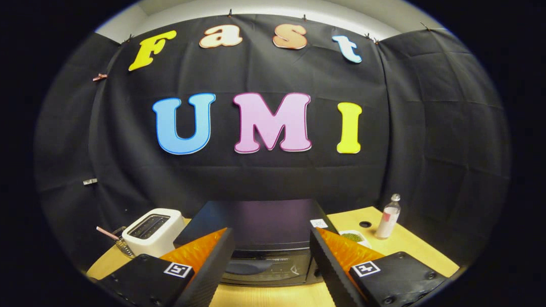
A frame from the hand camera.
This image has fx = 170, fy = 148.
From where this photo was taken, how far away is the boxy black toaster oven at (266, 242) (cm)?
~24.2 centimeters
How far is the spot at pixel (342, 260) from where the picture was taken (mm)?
~75 millimeters
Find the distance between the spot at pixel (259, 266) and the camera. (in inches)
~8.8 inches
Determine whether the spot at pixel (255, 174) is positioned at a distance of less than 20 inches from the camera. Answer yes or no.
no
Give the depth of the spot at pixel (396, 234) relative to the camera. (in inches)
~15.7 inches
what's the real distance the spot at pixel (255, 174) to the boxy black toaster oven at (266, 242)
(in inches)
~20.4 inches
